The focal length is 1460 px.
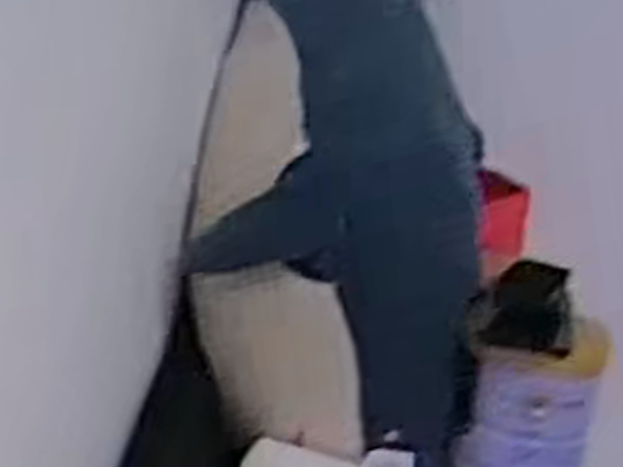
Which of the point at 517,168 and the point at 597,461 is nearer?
the point at 597,461

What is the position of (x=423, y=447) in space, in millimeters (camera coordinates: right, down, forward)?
(93, 177, 1217)

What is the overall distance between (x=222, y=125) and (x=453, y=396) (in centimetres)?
31.1

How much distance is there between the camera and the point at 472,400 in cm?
122.0

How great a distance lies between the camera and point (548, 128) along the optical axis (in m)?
1.430

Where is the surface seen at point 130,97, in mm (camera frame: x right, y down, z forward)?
(-164, -123, 1321)

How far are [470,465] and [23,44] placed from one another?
1.741ft

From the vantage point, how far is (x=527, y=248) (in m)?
1.474

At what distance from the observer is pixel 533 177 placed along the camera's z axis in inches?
56.80

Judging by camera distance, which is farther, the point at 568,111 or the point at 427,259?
the point at 568,111

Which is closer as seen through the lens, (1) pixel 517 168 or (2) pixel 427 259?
(2) pixel 427 259

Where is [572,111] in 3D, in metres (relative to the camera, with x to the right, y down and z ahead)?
(0.249, -0.116, 1.381)

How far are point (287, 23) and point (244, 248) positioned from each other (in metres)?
0.200

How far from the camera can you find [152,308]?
126.8 centimetres

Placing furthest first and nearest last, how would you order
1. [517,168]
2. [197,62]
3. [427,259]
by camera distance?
[517,168], [197,62], [427,259]

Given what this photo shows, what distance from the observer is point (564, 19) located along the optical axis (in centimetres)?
140.1

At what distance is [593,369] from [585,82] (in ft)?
0.911

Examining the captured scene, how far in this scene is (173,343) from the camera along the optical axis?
4.181 feet

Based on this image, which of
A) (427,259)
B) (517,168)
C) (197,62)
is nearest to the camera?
(427,259)

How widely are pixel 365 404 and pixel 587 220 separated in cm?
29.7

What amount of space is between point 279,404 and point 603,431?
0.925 feet

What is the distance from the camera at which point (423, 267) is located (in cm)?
118.8

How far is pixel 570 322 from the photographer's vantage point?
1.286 meters
